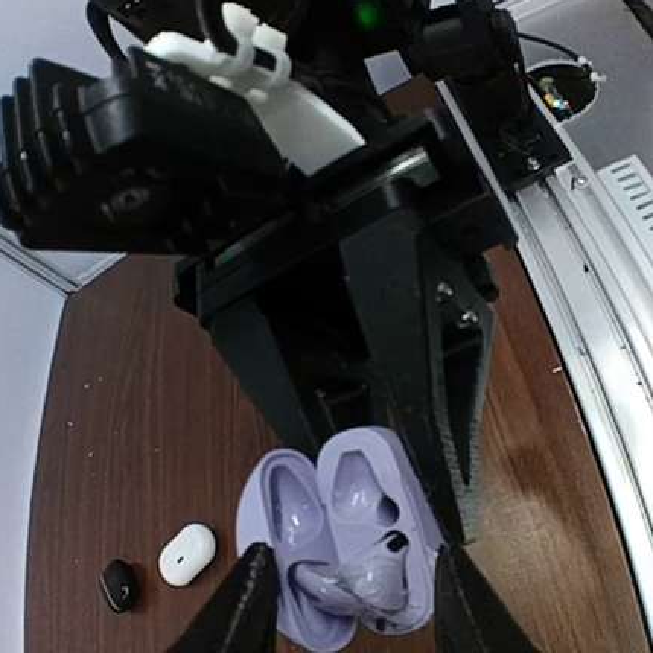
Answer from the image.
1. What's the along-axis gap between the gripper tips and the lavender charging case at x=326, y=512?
0.7 in
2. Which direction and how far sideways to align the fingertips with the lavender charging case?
0.3 in to the left
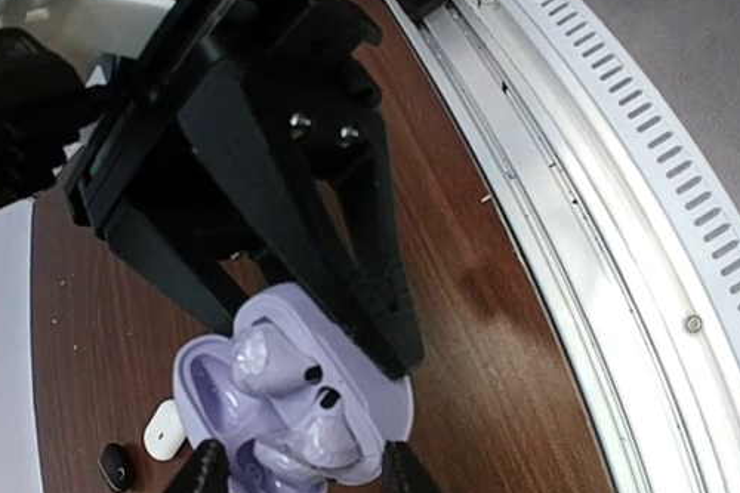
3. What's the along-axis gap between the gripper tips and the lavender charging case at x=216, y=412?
0.5 in
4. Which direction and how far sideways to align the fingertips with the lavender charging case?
0.8 in to the left
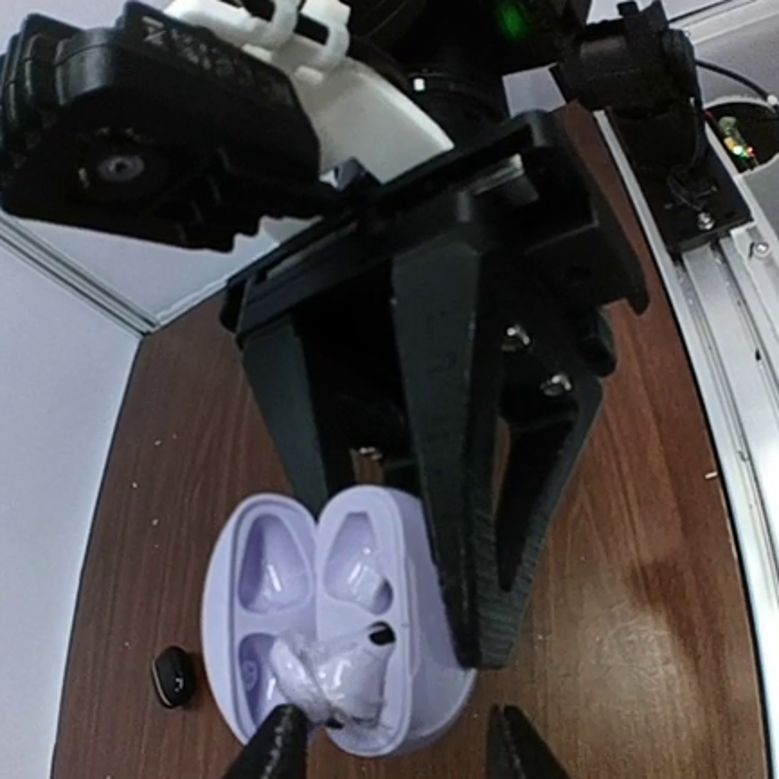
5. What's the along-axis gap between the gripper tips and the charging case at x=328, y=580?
0.9 in
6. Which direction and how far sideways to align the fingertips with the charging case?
0.5 in to the left
